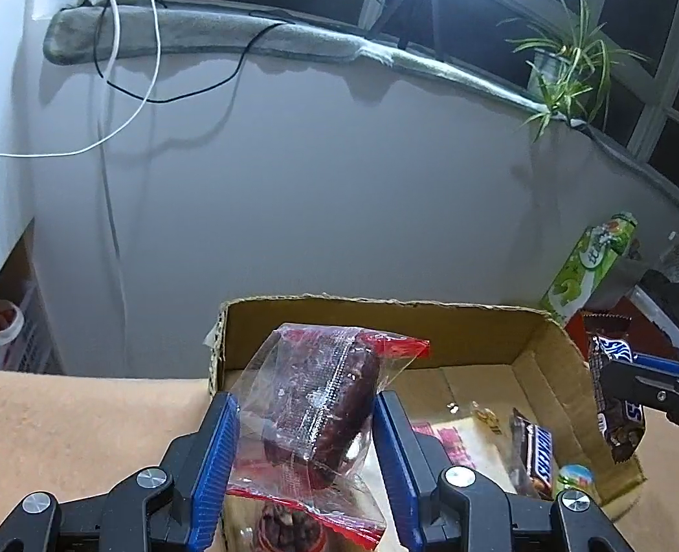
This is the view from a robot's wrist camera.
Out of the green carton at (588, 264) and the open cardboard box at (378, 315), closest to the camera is the open cardboard box.
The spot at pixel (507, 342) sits 0.30 m from the camera.
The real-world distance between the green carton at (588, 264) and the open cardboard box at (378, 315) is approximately 0.79 m.
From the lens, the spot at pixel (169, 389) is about 0.22 m away.
